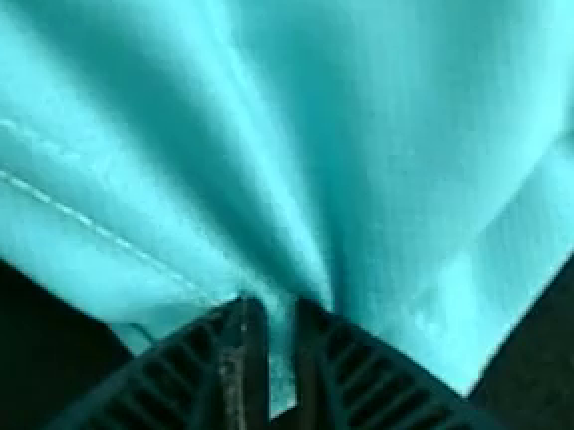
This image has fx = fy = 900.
[request] Depth of pixel (387, 118) from the viewer? Report lengths in millimeters. Just the number.
[reply] 115
[request] Find the depth of pixel (20, 212). Report lengths in millimeters. Just the number.
[reply] 114
[request] How far is pixel (20, 212) to pixel (62, 152)? Report lengths in millimeters. Just the number.
[reply] 9
[request] If I drew a straight line from pixel (116, 227) to pixel (305, 136), how long would it be? Report lengths in millimeters. Just the number.
[reply] 27
[request] For this image, determine the depth of pixel (136, 168). Report lengths in millimeters. Just the number.
[reply] 116
